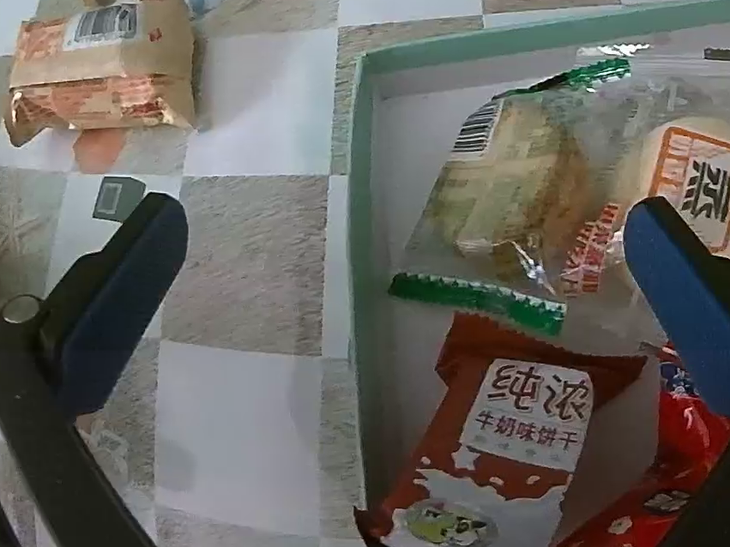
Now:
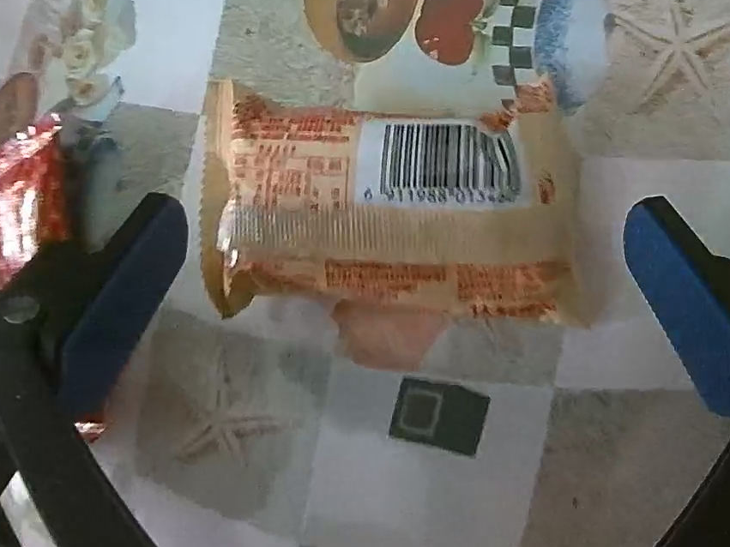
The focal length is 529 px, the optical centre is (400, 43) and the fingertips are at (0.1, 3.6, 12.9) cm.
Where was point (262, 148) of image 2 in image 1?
[32, 35]
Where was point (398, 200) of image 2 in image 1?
[81, 43]
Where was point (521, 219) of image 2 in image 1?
[137, 48]
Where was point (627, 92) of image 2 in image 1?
out of view
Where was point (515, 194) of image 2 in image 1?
[134, 34]
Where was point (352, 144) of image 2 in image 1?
[68, 23]
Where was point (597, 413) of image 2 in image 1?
[207, 193]
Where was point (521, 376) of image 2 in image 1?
[162, 170]
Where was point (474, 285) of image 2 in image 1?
[120, 92]
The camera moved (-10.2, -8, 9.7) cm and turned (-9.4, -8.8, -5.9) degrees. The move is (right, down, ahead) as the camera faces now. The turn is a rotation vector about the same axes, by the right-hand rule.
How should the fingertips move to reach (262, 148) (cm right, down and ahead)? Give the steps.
Match in image 1: (32, 35)
Lens distortion: significant, but it mostly cancels in the depth
Without the rotation = (32, 35) rotated by (9.4, 8.8, 5.9) degrees = (142, -80)
Shift in y = -80 - 148 = -228 px
Pixels from centre = -80 - 43 = -123 px
Depth = (focal length × move down - pixels from centre × move ahead) / shift = (529 × (-8) - (-123) × 9.7) / (-228) = (-4232 - (-1193.1)) / (-228) = -3038.9 / (-228) = 13.3 cm
Right of the camera ≈ -3.6 cm
Down from the camera ≈ 2.8 cm
From the fingertips = (right, down, depth) - fingertips = (-3.6, 2.8, 13.3) - (0.1, 3.6, 12.9) = (-3.7, -0.8, 0.4) cm
If I closed now, would that point be between the fingertips? maybe
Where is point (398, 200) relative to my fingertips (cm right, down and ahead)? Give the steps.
Match in image 1: (81, 43)
Lens distortion: significant, but it mostly cancels in the depth
Without the rotation = (81, 43) rotated by (9.4, 8.8, 5.9) degrees = (185, -68)
Shift in y = -68 - 200 = -268 px
Pixels from centre = -68 - 43 = -111 px
Depth = (focal length × move down - pixels from centre × move ahead) / shift = (529 × (-8) - (-111) × 9.7) / (-268) = (-4232 - (-1076.7)) / (-268) = -3155.3 / (-268) = 11.8 cm
Right of the camera = (x - centre x) × depth / focal length = (398 - 400) × 11.8 / 529 = 0.0 cm
Down from the camera = (y - centre y) × depth / focal length = (200 - 43) × 11.8 / 529 = 3.5 cm
From the fingertips = (right, down, depth) - fingertips = (0.0, 3.5, 11.8) - (0.1, 3.6, 12.9) = (-0.1, -0.1, -1.1) cm
If I closed now, would that point be between the fingertips? yes
